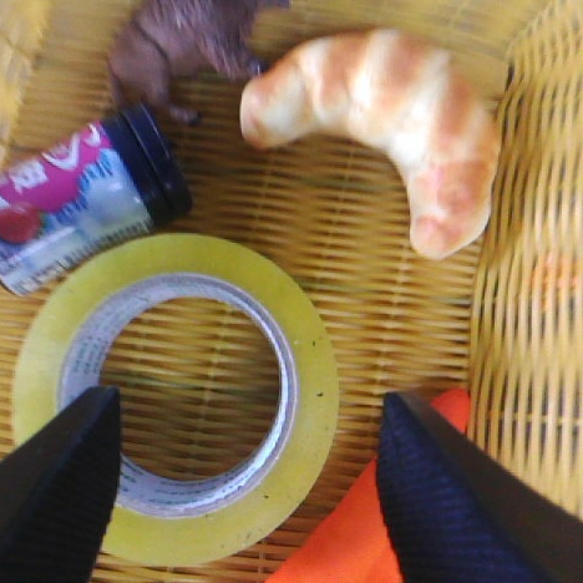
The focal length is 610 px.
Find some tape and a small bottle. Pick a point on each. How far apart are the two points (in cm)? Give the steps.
Tape: at (183, 393), depth: about 26.1 cm
Small bottle: at (69, 204), depth: about 22.6 cm
Difference across the image: about 8.4 cm
Depth difference = 26.1 - 22.6 = 3.5 cm
Straight-line distance = sqrt(difference across the image^2 + depth difference^2) = sqrt(8.4^2 + 3.5^2) = 9.1 cm
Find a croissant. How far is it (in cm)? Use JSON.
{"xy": [391, 107], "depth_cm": 24.4}
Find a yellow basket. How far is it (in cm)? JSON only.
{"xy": [554, 251], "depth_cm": 24.0}
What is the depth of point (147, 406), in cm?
26.0
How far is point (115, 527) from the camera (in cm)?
10.4
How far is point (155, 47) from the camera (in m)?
0.26
